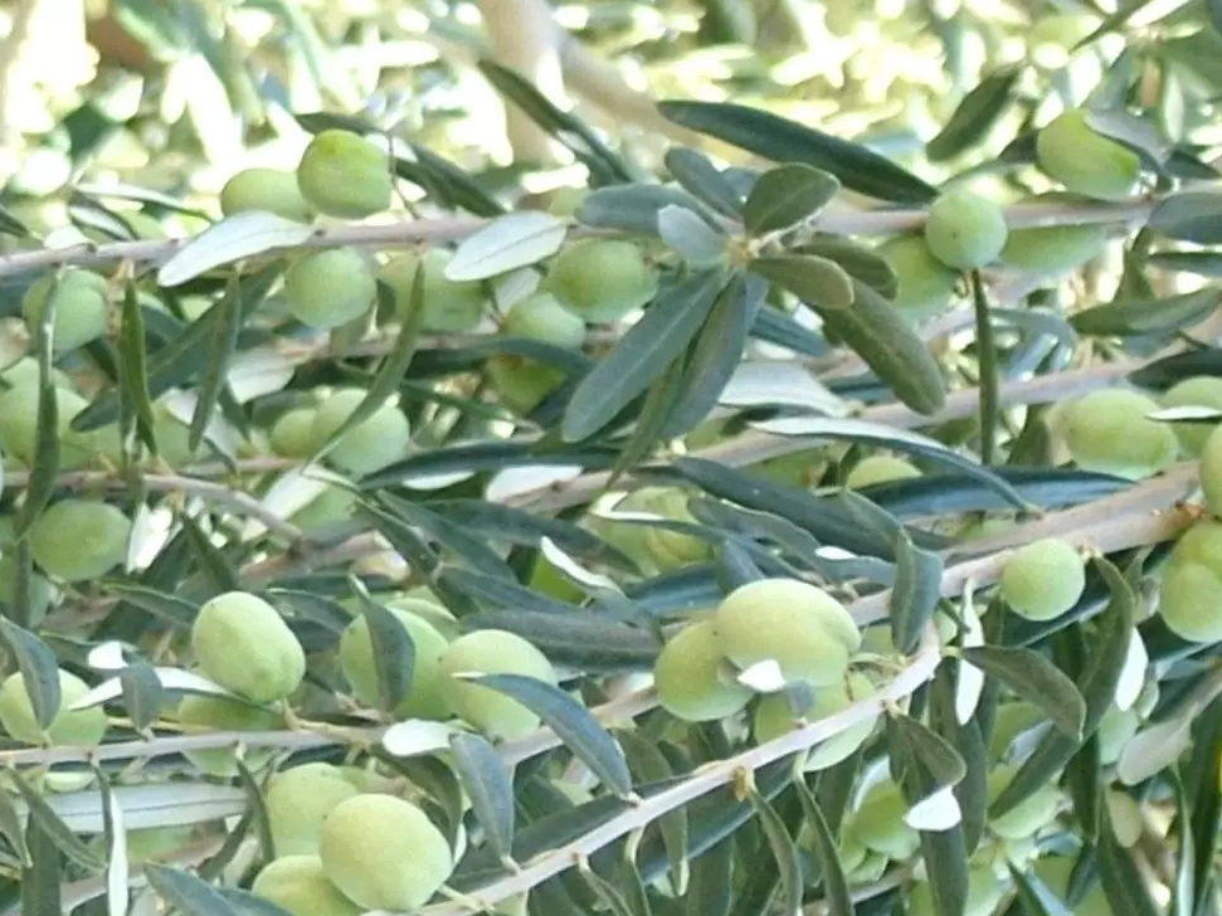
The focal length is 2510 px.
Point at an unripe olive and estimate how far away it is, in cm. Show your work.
Location: (787, 631)
Edge pixels: (719, 609), (855, 649)
Apparent size = √((855 − 719)² + (649 − 609)²) = 142 px
Physical size ≈ 2.2 cm
Distance from the camera = focal length × physical size ÷ apparent size = 2510 × 2.2 ÷ 142 = 38.9 cm
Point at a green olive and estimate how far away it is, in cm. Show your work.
Location: (384, 852)
Edge pixels: (322, 821), (442, 882)
Apparent size = √((442 − 322)² + (882 − 821)²) = 135 px
Physical size ≈ 2.0 cm
Distance from the camera = focal length × physical size ÷ apparent size = 2510 × 2.0 ÷ 135 = 37.2 cm
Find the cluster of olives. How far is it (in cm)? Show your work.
Location: (769, 664)
Edge pixels: (662, 649), (874, 683)
Apparent size = √((874 − 662)² + (683 − 649)²) = 215 px
Physical size ≈ 3.3 cm
Distance from the camera = focal length × physical size ÷ apparent size = 2510 × 3.3 ÷ 215 = 38.5 cm
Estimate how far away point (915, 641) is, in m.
0.41
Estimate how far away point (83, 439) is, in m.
0.52
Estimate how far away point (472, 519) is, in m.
0.49
